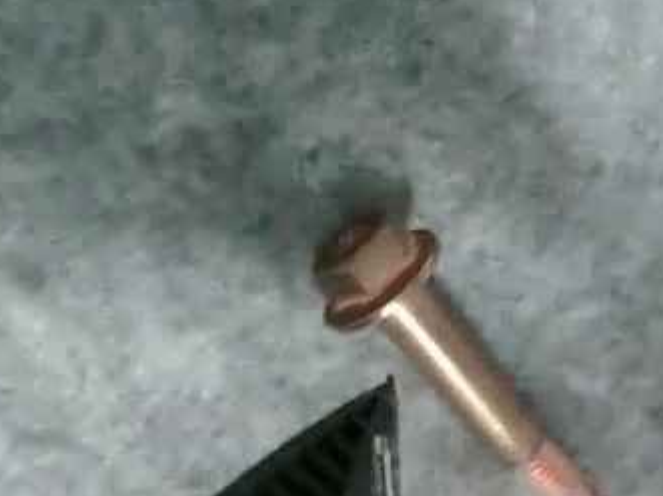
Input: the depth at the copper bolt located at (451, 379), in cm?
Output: About 14.7 cm.
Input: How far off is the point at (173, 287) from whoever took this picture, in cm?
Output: I'd estimate 14.5 cm.
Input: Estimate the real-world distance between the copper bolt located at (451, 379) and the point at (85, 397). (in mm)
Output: approx 57 mm
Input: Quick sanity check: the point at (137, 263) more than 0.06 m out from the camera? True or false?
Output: true
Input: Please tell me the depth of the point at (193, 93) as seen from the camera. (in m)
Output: 0.142 m from the camera.
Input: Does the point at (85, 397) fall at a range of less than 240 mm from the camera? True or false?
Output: true
